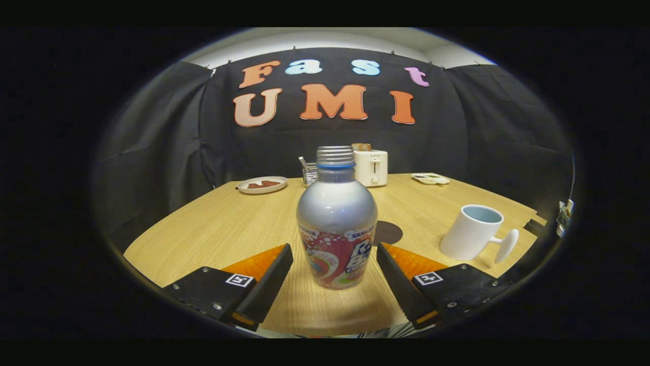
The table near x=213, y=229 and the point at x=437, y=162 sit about 92 cm from each other.
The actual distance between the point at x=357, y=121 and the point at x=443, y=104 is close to 49 cm.
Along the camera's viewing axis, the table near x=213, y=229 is 26 cm out.
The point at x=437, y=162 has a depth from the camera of 70 cm.
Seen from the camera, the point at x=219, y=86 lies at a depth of 57 cm.
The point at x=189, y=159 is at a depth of 61 cm.
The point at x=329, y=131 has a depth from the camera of 69 cm.
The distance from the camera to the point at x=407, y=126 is 65 cm.
